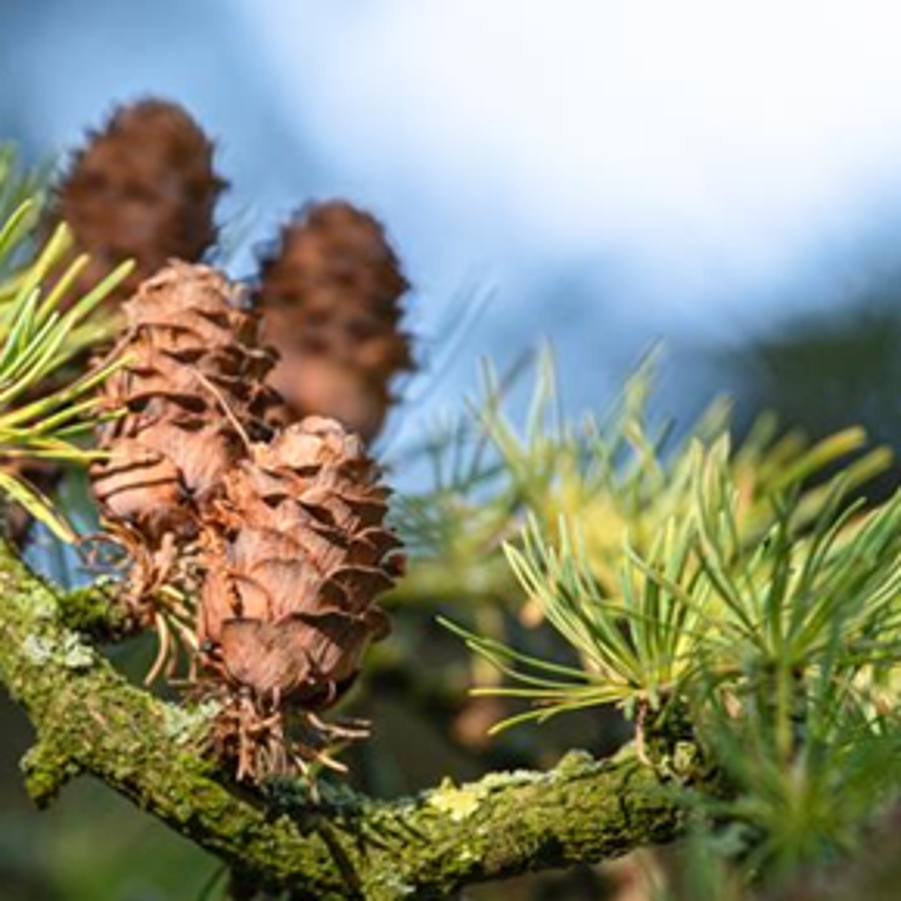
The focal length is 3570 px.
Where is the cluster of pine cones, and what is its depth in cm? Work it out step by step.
Location: (246, 430)
Edges: (184, 113), (296, 759)
Apparent span = sqrt((296 - 184)**2 + (759 - 113)**2) = 656 px
Physical span ~ 6.4 cm
Distance from the camera = focal length * physical span / apparent span = 3570 * 6.4 / 656 = 34.8 cm
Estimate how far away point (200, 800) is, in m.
0.33
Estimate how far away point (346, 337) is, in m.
0.41
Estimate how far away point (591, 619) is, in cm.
34.4
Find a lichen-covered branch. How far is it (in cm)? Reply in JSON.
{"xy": [203, 787], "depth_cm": 33.2}
